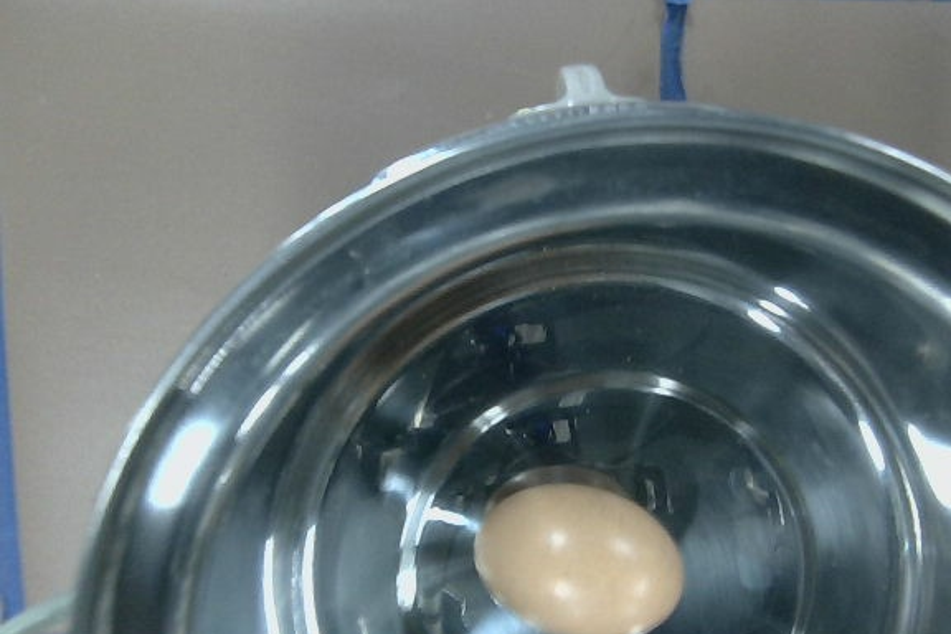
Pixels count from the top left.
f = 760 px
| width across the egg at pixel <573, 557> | 4 centimetres |
